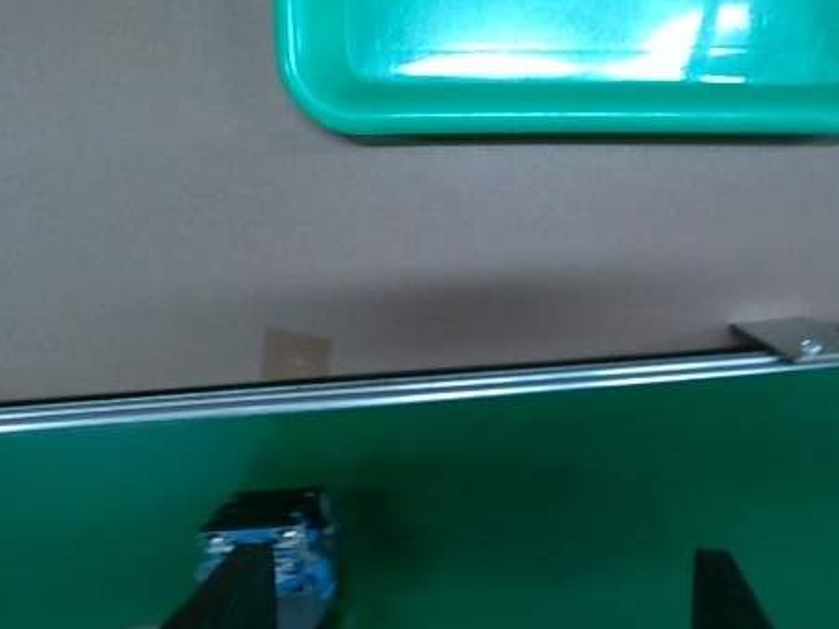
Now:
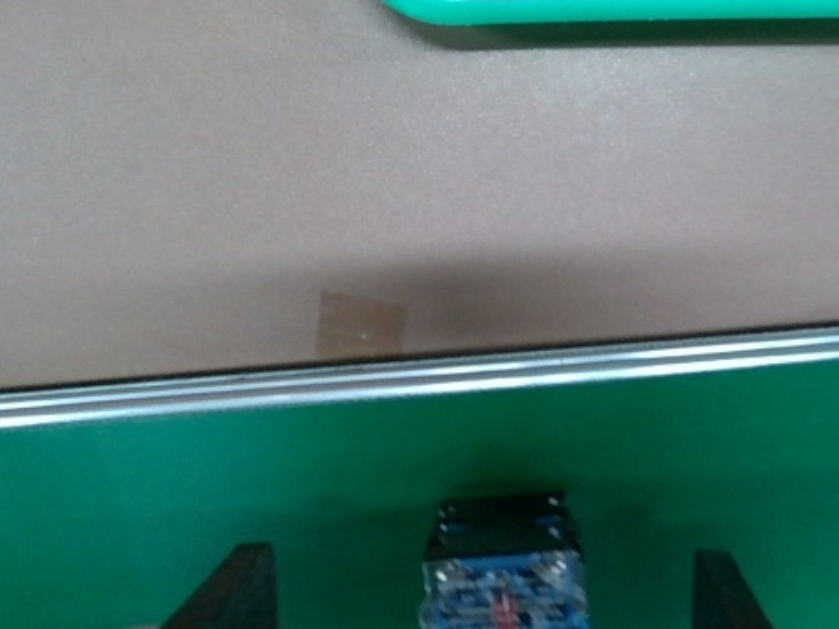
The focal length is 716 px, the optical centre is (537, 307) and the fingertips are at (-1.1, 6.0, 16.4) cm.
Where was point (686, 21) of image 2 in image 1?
[544, 127]
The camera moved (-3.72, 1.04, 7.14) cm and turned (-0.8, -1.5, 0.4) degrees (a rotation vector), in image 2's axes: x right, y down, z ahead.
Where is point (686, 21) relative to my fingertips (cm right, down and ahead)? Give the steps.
Same point in image 1: (544, 127)
Lens distortion: small
Corrected for the turn = (544, 127) rotated by (0.8, 1.5, -0.4) degrees = (562, 116)
Parallax in x = 562 − 686 = -124 px
Pixels from centre = 562 − 537 = 25 px
Depth = (focal length × move right − pixels from centre × move ahead) / parallax = (716 × (-3.72) − 25 × 7.14) / (-124) = (-2663.52 − 178.5) / (-124) = -2842.02 / (-124) = 22.9 cm
Right of the camera = (x − centre x) × depth / focal length = (686 − 537) × 22.9 / 716 = 4.8 cm
Down from the camera = (y − centre y) × depth / focal length = (21 − 307) × 22.9 / 716 = -9.1 cm
Offset = (right, down, depth) − fingertips = (4.8, -9.1, 22.9) − (-1.1, 6.0, 16.4) = (5.9, -15.1, 6.5) cm
Would closing now pinch that exact spot? no
